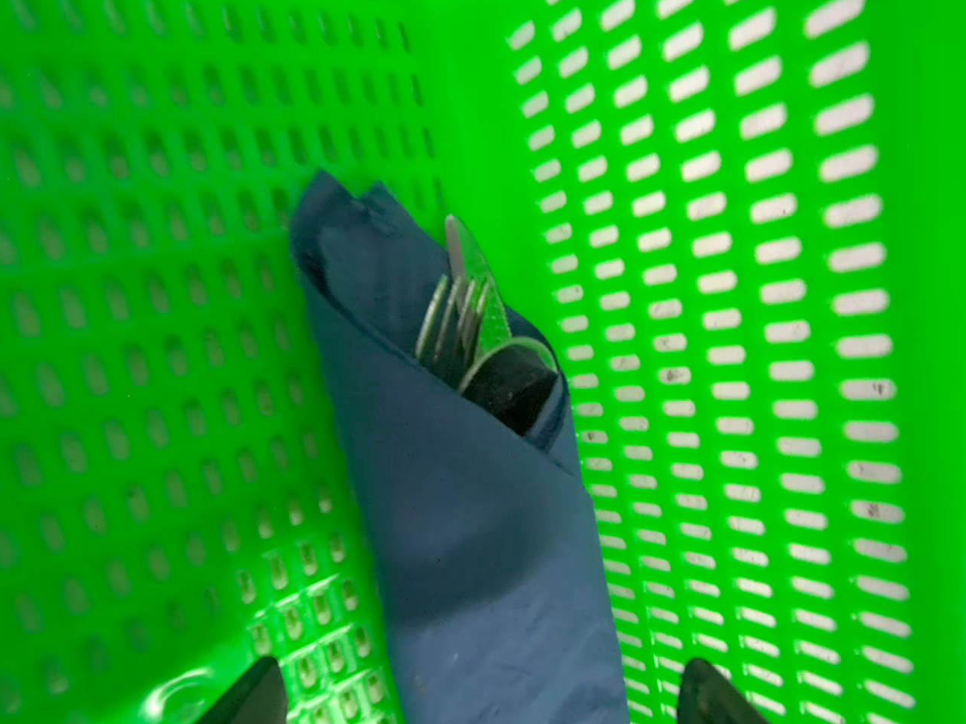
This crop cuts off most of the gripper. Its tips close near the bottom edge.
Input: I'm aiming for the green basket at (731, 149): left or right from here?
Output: Right
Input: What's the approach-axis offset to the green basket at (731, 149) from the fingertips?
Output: 4.6 cm
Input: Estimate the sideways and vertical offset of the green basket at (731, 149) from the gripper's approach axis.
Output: Right: 4.8 cm; up: 8.3 cm
